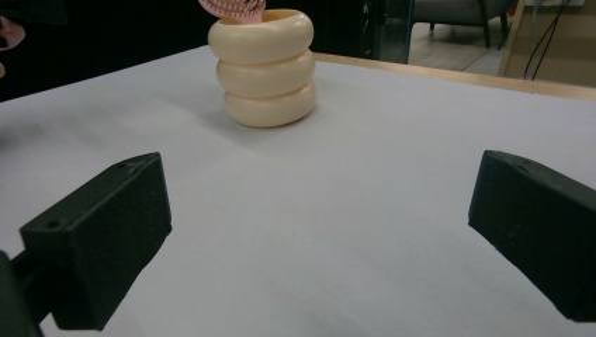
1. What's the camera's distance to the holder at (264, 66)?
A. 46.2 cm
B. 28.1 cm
B
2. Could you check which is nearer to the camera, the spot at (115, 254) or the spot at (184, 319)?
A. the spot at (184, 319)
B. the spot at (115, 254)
B
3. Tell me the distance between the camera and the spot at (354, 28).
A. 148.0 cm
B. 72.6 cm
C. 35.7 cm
A
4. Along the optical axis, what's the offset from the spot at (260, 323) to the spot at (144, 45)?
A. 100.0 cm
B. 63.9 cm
B
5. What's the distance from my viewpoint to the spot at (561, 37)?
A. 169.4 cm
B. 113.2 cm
B
